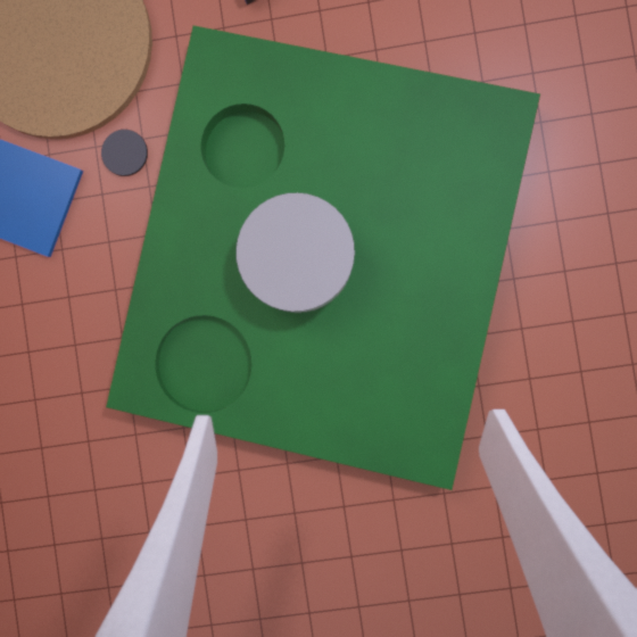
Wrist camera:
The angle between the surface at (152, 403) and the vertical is 90°.
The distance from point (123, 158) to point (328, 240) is 12.5 cm.
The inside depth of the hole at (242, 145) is 0.8 cm.
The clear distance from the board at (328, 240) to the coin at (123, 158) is 1.4 cm.
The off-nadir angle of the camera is 3°.
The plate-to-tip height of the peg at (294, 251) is 1.9 cm.
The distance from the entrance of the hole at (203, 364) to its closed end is 0.5 cm.
